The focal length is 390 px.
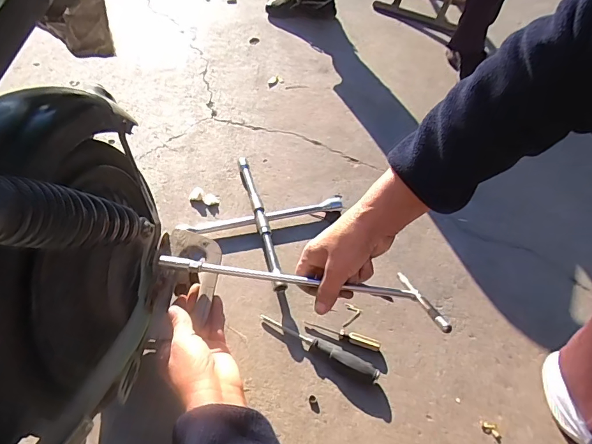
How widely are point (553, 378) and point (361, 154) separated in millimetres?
511

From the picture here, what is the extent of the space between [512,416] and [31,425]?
1.925 ft

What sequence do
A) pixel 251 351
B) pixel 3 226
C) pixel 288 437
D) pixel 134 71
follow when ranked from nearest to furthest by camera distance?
pixel 3 226 → pixel 288 437 → pixel 251 351 → pixel 134 71

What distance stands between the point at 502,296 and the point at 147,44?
1086mm

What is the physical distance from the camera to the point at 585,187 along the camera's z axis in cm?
79.2

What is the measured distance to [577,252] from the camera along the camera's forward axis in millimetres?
792

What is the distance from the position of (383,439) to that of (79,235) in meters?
0.478

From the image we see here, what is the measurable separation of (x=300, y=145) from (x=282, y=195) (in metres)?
0.150

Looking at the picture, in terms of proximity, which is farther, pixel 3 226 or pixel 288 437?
pixel 288 437

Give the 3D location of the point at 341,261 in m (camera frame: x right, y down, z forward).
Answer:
(0.043, 0.038, 0.383)

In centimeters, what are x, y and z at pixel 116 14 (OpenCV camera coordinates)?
(-55.1, -63.7, 116.1)

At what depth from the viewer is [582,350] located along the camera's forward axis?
518 millimetres

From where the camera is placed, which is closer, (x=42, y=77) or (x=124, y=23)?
(x=42, y=77)

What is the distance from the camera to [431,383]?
59.2 cm

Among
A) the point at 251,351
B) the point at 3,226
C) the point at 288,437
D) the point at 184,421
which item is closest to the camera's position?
the point at 3,226

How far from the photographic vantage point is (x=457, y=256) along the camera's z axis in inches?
28.57

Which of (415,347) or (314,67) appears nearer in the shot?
(415,347)

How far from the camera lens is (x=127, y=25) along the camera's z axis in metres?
1.135

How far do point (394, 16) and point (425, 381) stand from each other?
4.011 feet

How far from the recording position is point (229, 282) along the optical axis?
66.7 centimetres

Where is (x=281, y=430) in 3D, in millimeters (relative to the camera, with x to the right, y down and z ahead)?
(-22, 288, 544)

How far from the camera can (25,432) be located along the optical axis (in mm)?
307

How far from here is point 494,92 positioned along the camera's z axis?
324mm
